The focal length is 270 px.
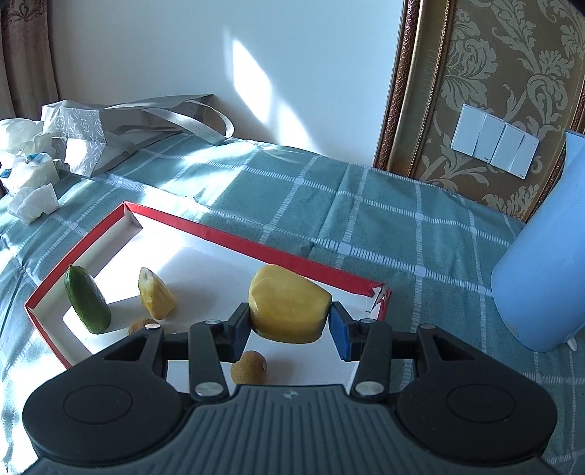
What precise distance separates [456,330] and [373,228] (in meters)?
0.16

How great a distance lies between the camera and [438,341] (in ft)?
0.25

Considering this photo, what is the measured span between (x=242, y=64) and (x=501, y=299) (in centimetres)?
65.1

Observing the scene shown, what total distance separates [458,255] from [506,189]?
274 millimetres

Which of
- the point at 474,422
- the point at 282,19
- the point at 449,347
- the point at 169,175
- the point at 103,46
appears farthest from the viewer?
the point at 103,46

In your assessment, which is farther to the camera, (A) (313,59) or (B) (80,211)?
(A) (313,59)

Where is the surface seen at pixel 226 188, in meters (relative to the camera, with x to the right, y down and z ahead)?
(-0.086, -0.075, 0.368)

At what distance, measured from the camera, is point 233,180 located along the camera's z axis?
0.38 metres

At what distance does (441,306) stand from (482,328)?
57 millimetres

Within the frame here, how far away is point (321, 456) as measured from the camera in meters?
0.04

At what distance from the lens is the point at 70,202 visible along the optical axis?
0.34 m

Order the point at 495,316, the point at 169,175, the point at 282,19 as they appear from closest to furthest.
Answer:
the point at 495,316 < the point at 169,175 < the point at 282,19

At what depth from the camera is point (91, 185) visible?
37.5cm

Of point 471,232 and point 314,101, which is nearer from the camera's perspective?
point 471,232

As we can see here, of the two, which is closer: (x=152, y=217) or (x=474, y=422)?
(x=474, y=422)

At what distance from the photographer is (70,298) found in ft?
0.58

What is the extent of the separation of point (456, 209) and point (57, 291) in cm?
54.1

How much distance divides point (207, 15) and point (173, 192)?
0.46m

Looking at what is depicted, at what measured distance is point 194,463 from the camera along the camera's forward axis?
0.03 m

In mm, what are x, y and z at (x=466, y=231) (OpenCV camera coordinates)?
(249, -17, 327)

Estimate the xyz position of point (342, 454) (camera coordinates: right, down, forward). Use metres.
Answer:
(0.010, 0.038, 0.038)

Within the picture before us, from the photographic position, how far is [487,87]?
1.016 ft

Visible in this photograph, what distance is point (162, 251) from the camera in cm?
28.2
